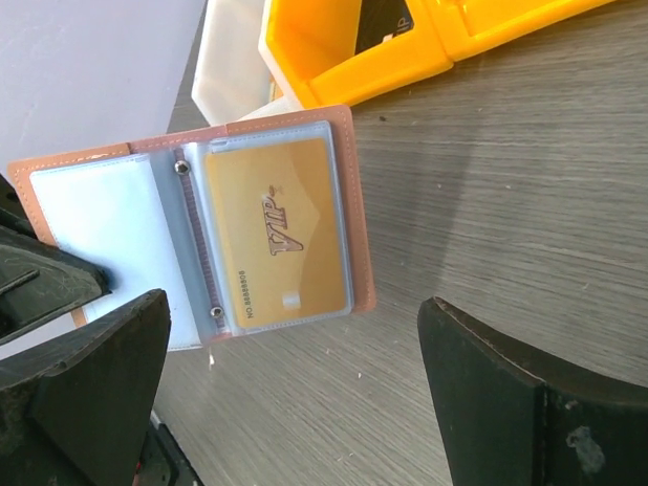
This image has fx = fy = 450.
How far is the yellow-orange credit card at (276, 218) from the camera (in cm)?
21.2
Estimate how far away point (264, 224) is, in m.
0.20
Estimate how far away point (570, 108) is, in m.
0.23
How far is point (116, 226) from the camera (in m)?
0.20
